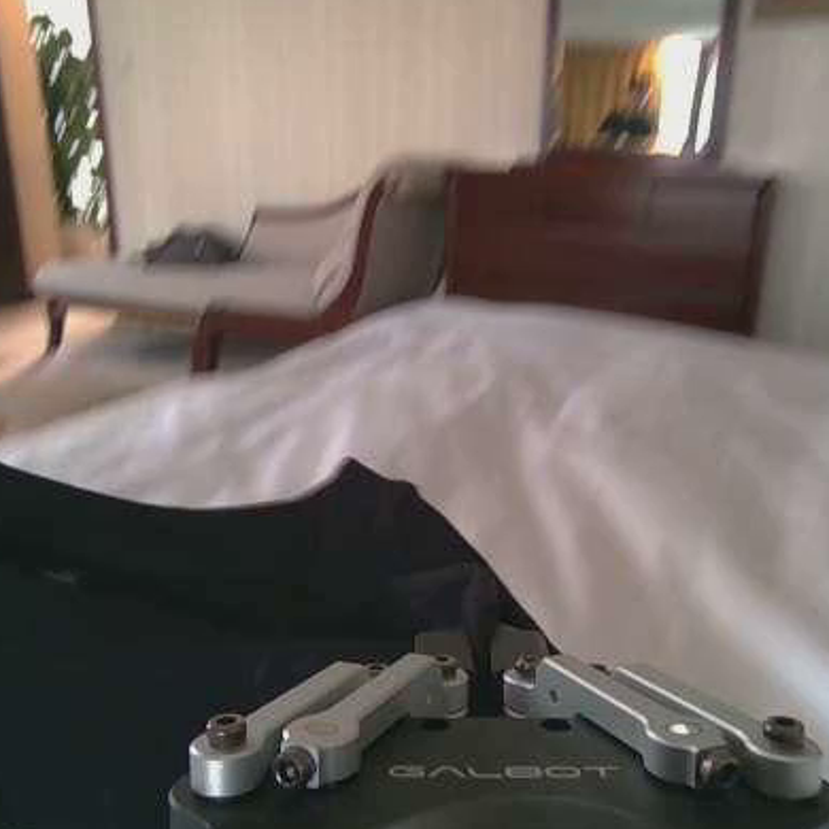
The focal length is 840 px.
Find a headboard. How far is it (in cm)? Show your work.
Position in the image: (630, 234)
Opposite edges: (452, 212), (761, 253)
Size in the image = √((761 − 452)² + (253 − 212)²) = 312 px
Physical size ≈ 110.9 cm
Distance from the camera = focal length × physical size ÷ size in the image = 840 × 110.9 ÷ 312 = 298.6 cm
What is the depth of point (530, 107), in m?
3.35
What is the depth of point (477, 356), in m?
1.25
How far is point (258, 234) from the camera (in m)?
3.92
